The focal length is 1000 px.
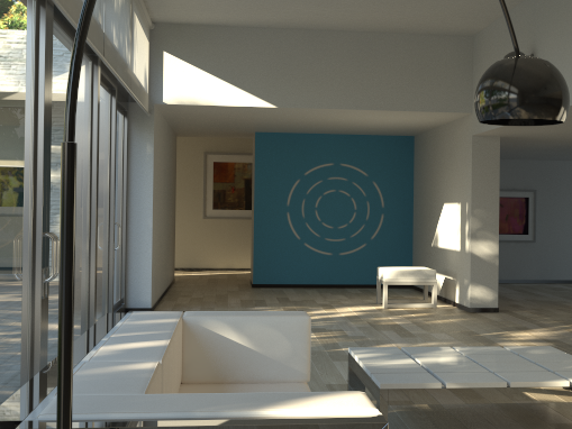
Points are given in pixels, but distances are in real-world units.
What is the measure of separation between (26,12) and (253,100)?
244 inches

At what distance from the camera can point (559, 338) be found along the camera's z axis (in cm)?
862

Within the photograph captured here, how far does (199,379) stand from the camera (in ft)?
13.7

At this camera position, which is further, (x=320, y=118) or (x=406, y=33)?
(x=320, y=118)

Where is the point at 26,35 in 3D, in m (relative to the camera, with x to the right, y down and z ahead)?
(-1.15, -0.80, 4.56)

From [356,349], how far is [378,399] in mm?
1063

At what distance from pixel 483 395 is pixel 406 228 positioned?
9.71 meters

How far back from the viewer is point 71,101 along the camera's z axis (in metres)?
1.72

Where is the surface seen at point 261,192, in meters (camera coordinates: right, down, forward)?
(-0.34, -0.31, 14.13)

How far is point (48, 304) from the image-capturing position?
5253 mm

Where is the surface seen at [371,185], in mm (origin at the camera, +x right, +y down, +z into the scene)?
(1226, -411, 14222)

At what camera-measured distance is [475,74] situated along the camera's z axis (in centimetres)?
1069

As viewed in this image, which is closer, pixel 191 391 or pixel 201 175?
pixel 191 391

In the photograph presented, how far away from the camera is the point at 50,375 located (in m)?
2.76

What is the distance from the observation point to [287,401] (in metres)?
2.33

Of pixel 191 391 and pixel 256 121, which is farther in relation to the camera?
pixel 256 121

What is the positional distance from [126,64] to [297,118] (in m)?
3.93

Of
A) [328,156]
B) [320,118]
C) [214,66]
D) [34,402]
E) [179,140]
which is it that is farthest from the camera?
[179,140]

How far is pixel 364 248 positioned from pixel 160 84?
472 centimetres

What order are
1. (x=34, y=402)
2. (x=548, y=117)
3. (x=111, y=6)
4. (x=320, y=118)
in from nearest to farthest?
(x=34, y=402)
(x=548, y=117)
(x=111, y=6)
(x=320, y=118)

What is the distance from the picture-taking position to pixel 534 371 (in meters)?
4.93

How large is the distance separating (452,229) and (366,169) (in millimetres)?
2741

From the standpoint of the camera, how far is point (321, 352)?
7.77 m
